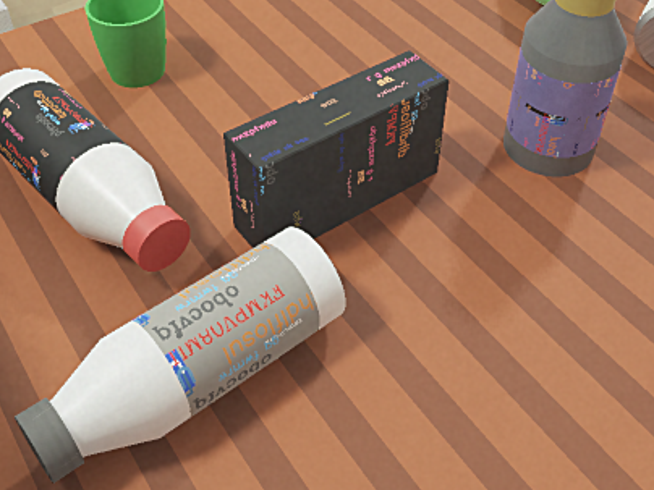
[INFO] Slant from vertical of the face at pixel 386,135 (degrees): 0 degrees
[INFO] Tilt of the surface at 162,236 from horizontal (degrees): 90 degrees
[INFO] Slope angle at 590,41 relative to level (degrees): 59 degrees
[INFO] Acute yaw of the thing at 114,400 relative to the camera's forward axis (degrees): 51 degrees
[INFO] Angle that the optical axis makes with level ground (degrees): 49 degrees
